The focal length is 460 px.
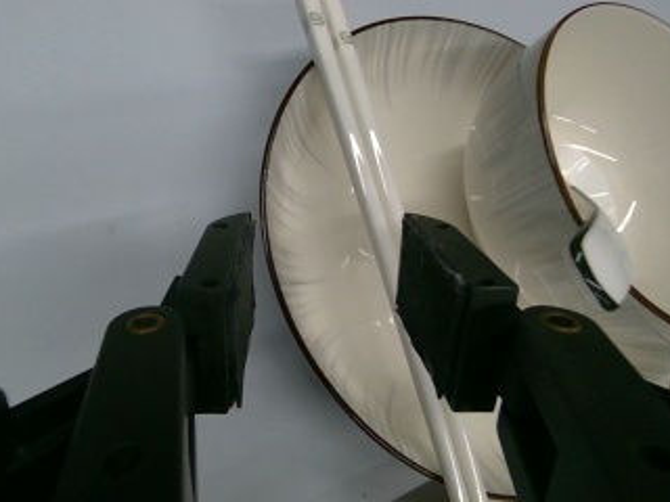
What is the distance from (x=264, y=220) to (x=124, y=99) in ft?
0.261

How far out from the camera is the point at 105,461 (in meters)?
0.047

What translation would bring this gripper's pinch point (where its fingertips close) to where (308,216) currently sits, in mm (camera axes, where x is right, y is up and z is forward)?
(-11, 15, 54)

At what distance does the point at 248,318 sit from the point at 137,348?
0.030 meters

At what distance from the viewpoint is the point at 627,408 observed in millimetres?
59

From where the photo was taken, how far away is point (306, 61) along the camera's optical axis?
0.200 m

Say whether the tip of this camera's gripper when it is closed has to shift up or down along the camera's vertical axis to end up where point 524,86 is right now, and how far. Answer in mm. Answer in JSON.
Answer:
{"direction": "up", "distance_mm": 50}

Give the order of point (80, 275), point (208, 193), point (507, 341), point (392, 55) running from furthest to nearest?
point (392, 55), point (208, 193), point (80, 275), point (507, 341)

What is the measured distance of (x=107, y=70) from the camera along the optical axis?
0.536 ft

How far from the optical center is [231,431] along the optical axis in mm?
145

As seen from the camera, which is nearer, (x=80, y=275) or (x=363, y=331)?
(x=80, y=275)

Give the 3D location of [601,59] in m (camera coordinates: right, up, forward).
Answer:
(0.097, 0.070, 0.174)

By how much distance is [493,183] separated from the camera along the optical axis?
0.148 meters

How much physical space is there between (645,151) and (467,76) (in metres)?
0.077

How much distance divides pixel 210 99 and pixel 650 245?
181 millimetres

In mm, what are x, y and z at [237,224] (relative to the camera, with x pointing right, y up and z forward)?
(-22, 6, 99)

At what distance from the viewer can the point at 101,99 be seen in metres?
0.159

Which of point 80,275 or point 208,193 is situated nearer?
point 80,275

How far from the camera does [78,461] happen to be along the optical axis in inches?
1.85

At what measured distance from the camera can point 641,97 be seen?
0.185m

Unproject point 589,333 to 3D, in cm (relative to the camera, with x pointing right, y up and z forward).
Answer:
(3.9, -1.3, 7.3)

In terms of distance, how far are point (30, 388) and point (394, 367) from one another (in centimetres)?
11.8

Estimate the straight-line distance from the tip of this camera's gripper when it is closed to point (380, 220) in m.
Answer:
0.039

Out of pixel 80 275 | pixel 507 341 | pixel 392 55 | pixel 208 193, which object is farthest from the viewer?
pixel 392 55

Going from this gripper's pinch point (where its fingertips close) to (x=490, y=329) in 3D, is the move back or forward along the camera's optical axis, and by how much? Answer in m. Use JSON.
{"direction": "back", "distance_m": 0.033}

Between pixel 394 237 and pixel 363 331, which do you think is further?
pixel 363 331

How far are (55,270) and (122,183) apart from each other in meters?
0.037
